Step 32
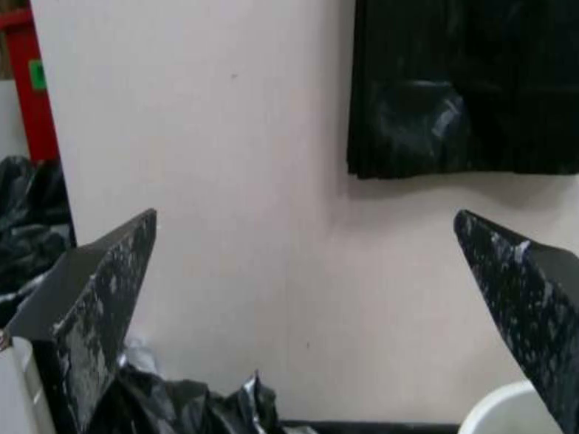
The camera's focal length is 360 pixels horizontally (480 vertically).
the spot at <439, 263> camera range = 54 cm.
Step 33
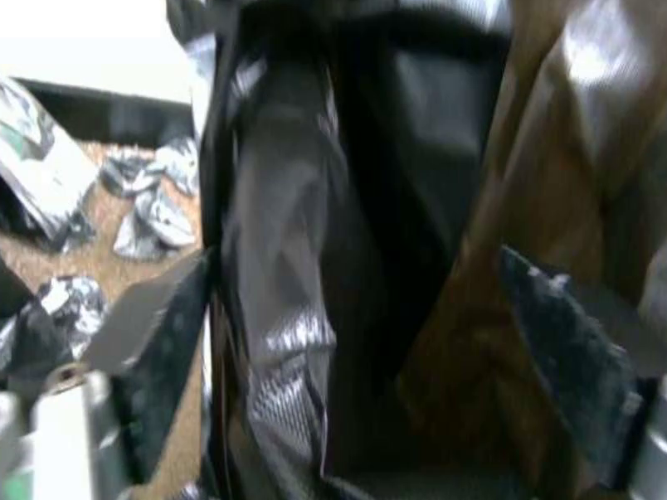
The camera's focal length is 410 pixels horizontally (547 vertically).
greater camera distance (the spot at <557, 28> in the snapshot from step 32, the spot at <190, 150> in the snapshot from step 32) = The spot at <190, 150> in the snapshot from step 32.
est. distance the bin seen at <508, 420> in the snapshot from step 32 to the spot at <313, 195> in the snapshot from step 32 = 29 cm.
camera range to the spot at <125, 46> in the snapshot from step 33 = 38 cm.
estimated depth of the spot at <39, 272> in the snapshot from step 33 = 32 cm.
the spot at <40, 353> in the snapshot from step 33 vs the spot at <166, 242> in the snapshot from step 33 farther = The spot at <166, 242> in the snapshot from step 33.
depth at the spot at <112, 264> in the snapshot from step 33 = 36 cm.
